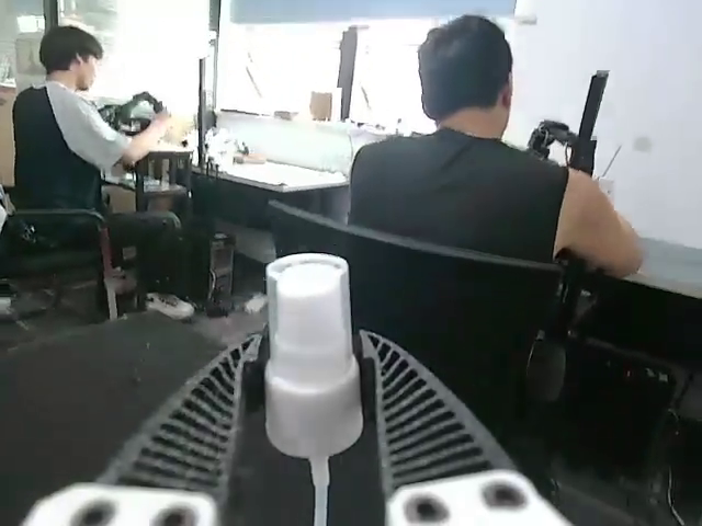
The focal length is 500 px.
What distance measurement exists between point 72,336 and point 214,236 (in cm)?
161.2

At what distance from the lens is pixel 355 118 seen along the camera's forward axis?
100.02 inches

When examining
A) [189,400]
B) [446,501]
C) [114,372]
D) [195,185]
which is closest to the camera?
[446,501]

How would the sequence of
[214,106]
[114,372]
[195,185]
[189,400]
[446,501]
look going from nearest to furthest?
[446,501], [189,400], [114,372], [195,185], [214,106]

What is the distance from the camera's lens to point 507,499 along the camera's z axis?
7.7 centimetres

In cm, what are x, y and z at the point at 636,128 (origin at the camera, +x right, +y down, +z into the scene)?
(107.7, -47.4, 184.3)

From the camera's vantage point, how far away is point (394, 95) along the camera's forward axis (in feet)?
8.00

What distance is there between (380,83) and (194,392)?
2.53 m

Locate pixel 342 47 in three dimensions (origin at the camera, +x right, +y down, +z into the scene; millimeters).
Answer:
(-11, -1043, 2482)

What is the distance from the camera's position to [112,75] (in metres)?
2.68

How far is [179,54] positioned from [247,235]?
46.22 inches

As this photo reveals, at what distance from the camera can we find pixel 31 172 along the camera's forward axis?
5.803 ft

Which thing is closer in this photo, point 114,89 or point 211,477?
point 211,477

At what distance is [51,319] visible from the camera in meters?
1.91

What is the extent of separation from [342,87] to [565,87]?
107.7cm

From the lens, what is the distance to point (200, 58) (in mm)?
2555

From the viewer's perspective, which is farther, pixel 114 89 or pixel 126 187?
pixel 114 89

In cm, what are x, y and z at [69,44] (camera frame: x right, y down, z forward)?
(-97.2, -75.1, 175.9)

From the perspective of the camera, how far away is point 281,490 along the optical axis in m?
0.44

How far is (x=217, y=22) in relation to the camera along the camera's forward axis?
2.83 meters

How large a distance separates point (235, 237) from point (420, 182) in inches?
65.04

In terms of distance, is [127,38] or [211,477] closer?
[211,477]

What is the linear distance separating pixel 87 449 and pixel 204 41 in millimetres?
2770
